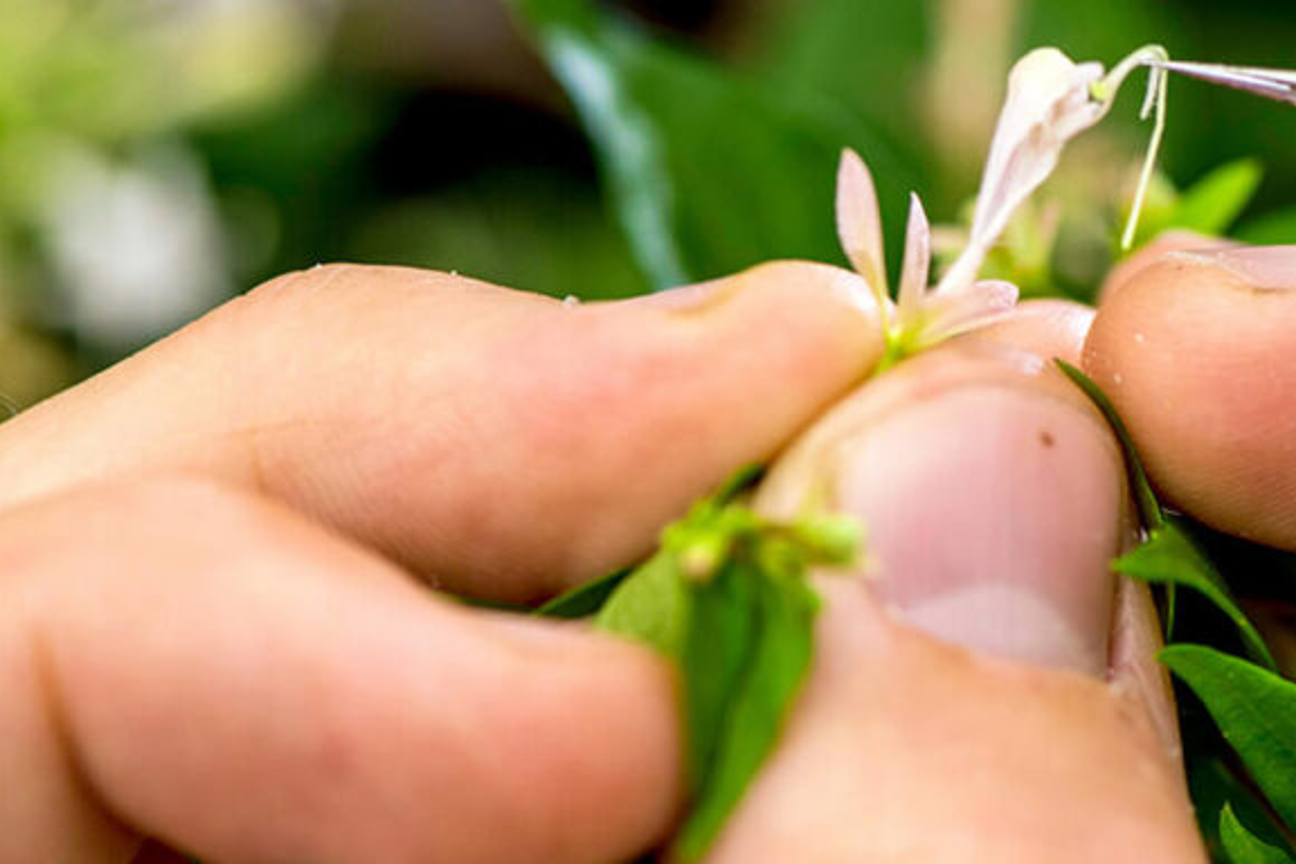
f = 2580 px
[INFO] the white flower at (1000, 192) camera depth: 15 cm.
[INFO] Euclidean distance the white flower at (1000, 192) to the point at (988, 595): 3 cm.
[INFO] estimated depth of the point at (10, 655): 12 cm.
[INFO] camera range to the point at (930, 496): 14 cm.
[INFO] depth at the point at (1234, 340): 15 cm.
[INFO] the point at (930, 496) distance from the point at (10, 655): 5 cm.
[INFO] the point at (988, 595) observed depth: 14 cm.
